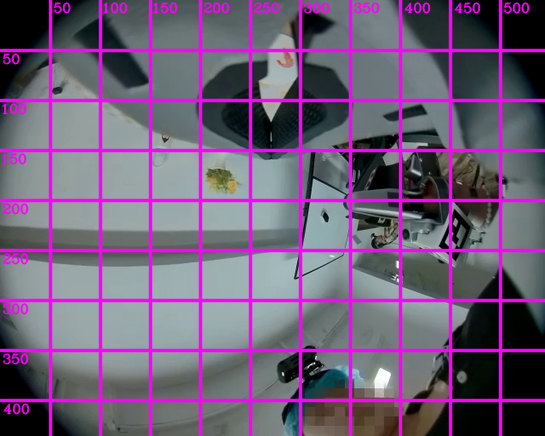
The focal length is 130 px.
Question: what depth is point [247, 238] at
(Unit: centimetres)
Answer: 109.1 cm

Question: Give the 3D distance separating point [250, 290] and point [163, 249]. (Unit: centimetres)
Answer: 76.8 cm

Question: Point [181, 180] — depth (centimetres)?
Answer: 67.9 cm

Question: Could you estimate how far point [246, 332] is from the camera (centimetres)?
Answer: 112.4 cm

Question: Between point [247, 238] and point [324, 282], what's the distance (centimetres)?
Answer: 187.9 cm

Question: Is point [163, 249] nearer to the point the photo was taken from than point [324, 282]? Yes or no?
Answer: Yes

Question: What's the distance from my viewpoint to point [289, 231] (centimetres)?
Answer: 145.4 cm

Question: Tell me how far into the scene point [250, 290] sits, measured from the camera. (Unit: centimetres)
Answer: 104.7 cm

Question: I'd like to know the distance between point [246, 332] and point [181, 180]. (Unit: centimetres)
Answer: 156.1 cm

